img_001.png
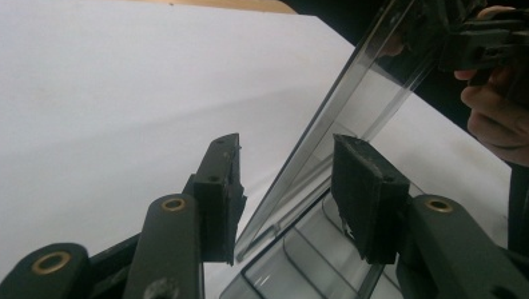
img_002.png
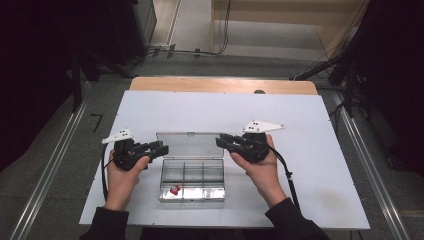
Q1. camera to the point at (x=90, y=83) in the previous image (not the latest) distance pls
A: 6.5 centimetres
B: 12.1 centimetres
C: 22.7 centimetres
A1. C

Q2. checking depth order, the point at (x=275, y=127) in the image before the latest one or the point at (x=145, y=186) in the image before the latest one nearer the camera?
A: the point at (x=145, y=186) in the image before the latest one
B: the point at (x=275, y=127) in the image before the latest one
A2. A

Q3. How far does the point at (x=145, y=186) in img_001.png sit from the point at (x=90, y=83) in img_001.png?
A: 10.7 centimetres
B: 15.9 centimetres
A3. A

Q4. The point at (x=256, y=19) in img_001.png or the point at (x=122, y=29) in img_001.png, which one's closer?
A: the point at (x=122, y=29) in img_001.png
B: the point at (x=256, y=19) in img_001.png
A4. A

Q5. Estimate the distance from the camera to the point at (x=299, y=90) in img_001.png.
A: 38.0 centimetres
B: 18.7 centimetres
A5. A

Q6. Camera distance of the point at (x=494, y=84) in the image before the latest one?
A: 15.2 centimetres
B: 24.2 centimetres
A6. B

